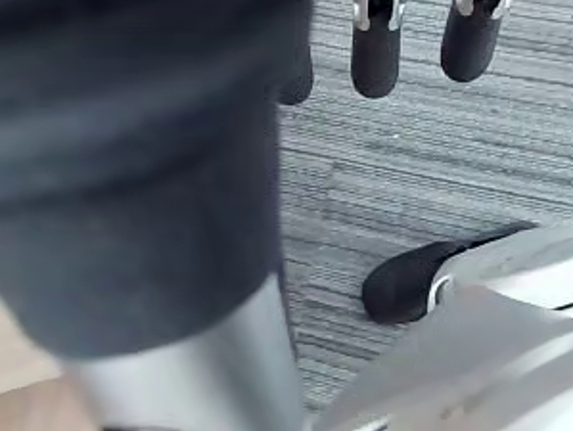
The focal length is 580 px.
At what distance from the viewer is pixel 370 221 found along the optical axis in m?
0.587

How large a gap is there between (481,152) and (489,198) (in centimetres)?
4.7

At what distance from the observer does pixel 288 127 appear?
0.614 metres

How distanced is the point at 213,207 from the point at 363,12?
0.136 metres

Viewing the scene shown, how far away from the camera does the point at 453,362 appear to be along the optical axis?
169mm

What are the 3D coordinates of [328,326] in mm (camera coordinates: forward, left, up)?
(589, -44, -114)

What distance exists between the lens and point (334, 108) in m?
0.605

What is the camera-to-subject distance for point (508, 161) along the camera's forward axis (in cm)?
56.9

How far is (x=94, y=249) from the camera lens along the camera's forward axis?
53 millimetres

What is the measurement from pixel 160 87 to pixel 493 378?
4.65 inches

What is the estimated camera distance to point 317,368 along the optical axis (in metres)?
0.588

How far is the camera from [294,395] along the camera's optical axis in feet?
0.234

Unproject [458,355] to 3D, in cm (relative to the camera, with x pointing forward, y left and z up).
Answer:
(17.3, -5.2, -4.2)

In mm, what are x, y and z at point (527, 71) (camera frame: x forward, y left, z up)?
(570, -242, 144)

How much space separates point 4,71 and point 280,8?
0.024 meters

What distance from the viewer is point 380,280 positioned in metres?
0.561
